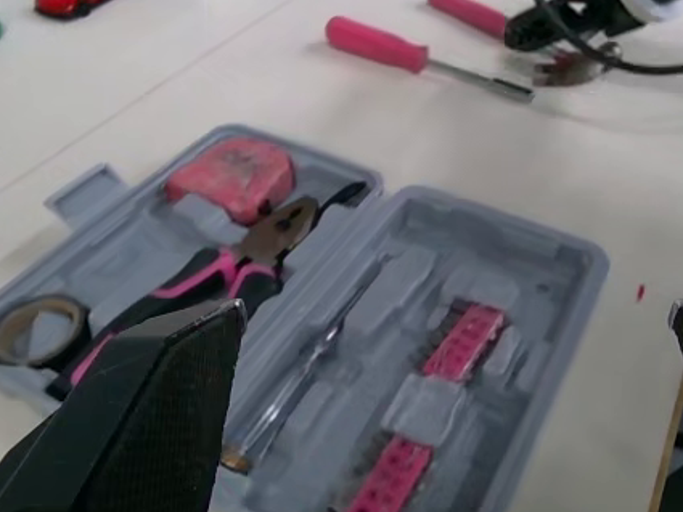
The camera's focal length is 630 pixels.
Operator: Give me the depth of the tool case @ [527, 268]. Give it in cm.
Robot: about 31.2 cm
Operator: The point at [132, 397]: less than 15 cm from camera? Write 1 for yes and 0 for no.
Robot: 1
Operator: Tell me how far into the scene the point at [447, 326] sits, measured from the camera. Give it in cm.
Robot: about 28.1 cm
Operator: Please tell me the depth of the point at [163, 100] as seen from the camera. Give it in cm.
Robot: about 45.6 cm
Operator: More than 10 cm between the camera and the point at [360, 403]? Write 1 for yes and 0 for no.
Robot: 1
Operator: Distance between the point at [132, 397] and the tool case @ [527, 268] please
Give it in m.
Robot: about 0.271 m
